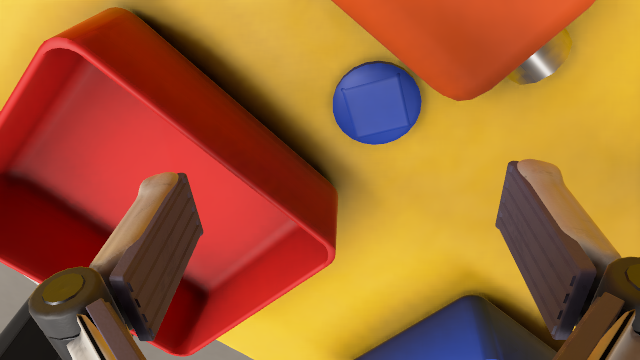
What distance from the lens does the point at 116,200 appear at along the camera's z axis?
223 millimetres

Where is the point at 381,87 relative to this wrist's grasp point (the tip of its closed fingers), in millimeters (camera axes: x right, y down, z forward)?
(18, -43, 40)

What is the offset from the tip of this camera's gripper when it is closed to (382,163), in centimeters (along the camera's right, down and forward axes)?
(2.2, -1.3, 6.7)

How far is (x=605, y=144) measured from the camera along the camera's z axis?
0.190 meters

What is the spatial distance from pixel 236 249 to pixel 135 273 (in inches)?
5.42

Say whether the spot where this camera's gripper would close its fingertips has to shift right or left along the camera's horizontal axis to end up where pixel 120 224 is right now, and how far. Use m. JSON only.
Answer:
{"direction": "left", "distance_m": 0.061}

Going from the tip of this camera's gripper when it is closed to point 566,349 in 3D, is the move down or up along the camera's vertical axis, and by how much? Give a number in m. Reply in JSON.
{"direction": "down", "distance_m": 0.024}

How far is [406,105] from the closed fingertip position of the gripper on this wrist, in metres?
0.064

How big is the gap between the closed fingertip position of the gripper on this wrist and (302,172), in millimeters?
58

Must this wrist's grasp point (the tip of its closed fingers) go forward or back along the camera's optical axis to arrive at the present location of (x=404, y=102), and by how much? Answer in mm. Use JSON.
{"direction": "forward", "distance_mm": 43}

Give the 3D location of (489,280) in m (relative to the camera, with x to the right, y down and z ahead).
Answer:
(0.097, 0.057, 0.243)

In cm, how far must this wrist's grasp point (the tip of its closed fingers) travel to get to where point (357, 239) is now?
10.0

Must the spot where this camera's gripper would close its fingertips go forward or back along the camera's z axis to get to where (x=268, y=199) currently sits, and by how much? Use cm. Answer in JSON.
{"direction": "forward", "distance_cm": 2.6}

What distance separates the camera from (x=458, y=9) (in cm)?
12.2

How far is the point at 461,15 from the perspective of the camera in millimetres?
123

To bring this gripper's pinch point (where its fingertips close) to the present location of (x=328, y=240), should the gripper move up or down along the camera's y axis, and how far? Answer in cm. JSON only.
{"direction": "down", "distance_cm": 1.9}

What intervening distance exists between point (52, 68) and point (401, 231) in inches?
6.73

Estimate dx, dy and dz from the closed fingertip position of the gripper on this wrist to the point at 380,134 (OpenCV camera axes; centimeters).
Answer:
(1.9, -2.5, 5.3)

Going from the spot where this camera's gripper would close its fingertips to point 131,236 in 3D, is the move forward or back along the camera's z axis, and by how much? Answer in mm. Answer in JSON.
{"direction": "back", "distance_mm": 29}

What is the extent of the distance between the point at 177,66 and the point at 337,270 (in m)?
0.141
